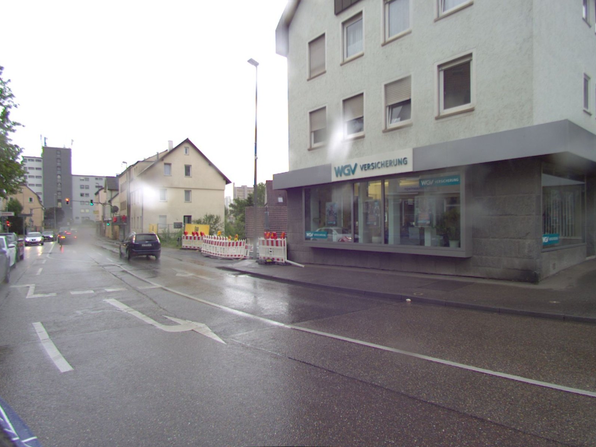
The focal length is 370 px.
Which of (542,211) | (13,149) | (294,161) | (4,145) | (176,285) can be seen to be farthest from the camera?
(176,285)

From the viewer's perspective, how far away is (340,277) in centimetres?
1147

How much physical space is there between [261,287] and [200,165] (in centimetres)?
3046

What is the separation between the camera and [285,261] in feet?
49.9

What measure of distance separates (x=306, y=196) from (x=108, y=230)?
213 ft

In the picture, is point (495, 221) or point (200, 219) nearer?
point (495, 221)

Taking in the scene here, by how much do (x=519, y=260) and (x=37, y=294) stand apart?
12.0 m

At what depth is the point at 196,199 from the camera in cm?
4355

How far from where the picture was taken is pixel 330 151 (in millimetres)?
14169

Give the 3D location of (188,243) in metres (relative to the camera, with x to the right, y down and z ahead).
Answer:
(-8.21, 1.43, 27.81)

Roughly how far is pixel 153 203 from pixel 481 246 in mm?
37530

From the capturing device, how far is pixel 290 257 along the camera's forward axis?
16.0m

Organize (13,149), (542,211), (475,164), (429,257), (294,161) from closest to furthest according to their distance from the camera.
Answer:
(542,211) < (475,164) < (429,257) < (294,161) < (13,149)

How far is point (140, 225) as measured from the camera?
138 feet

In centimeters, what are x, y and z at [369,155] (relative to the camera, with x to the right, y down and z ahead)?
(243, -225, 1266)

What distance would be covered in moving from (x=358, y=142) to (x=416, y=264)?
4.57 metres

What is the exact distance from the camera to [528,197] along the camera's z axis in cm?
888

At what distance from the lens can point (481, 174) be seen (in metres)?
9.74

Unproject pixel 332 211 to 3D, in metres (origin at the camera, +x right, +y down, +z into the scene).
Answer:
(1.27, -0.43, 13.93)

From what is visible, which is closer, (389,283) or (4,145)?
(389,283)

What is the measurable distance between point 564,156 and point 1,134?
35.0 meters

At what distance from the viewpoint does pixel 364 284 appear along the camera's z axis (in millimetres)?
10194

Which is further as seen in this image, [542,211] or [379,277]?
[379,277]
